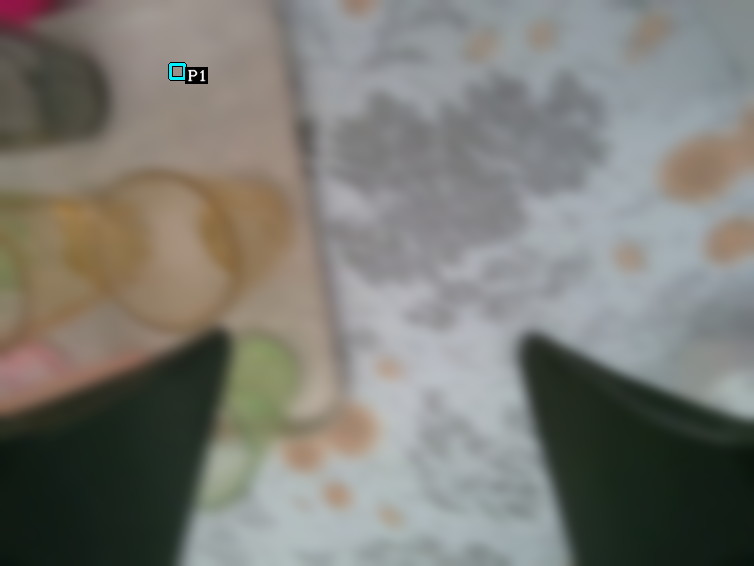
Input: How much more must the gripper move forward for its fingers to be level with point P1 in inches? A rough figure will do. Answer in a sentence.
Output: The approach depth from the fingertips to point P1 is about 7 in.
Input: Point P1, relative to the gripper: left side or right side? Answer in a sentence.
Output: In this image, point P1 sits on the gripper's left.
